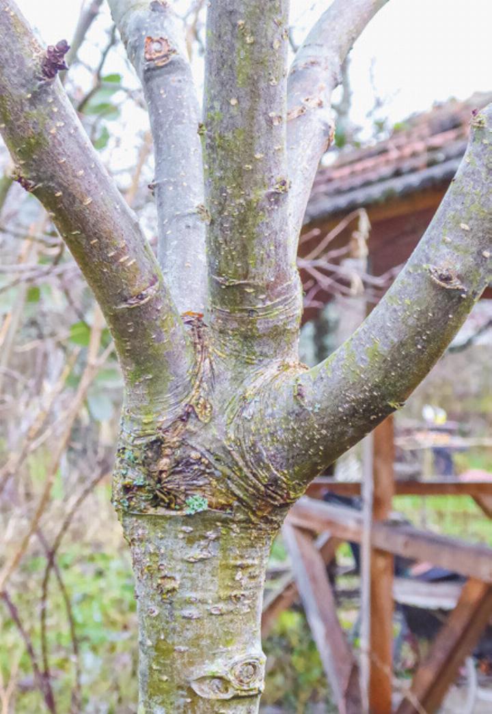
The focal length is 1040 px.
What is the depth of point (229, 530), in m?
1.422
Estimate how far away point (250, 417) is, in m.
1.423
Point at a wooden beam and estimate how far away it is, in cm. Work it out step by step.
Pixel: (291, 587)
Endpoints: (262, 636), (333, 537)
Span in pixels = √((333 − 262)² + (636 − 537)²) = 122 px
Physical span ≈ 45.0 cm
Distance from the camera = focal length × physical span / span in pixels = 1040 × 45.0 / 122 = 383.6 cm
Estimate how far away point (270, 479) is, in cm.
141.4
